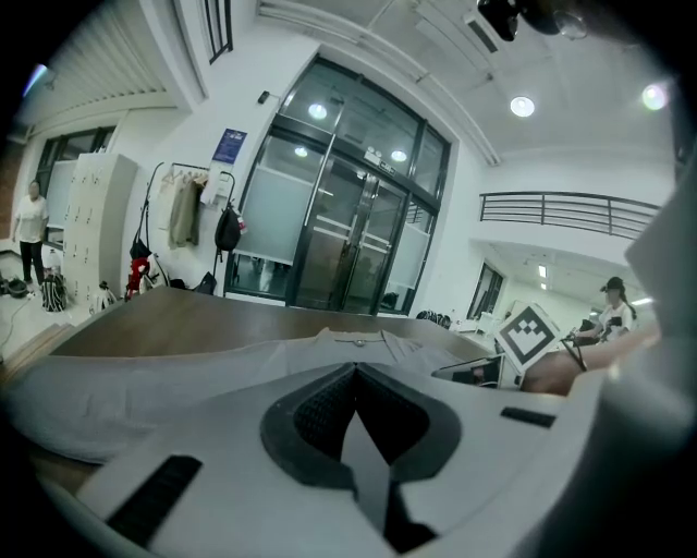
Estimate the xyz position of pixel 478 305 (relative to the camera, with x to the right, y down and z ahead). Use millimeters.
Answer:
(4282, 845, 4749)

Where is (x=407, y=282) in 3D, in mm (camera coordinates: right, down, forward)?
(1184, 44, 3392)

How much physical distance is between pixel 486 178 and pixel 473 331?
4673 mm

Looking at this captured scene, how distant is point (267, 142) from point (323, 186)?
3.480 ft

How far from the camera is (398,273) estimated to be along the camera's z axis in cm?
320.3

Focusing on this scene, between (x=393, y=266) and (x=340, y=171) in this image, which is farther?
(x=393, y=266)

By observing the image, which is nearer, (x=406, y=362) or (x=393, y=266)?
(x=406, y=362)

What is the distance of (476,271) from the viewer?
12.820ft

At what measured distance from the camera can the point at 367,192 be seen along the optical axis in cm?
249.6

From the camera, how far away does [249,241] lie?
2.032m

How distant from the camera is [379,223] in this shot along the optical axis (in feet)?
8.977

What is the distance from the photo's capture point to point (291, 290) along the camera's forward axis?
7.705 ft

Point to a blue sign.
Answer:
(229, 145)

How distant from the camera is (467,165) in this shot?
2.958m

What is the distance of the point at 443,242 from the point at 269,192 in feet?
10.686

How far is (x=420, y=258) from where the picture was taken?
11.039 feet

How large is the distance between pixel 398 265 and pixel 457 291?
1.902 m

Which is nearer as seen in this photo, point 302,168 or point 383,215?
point 302,168
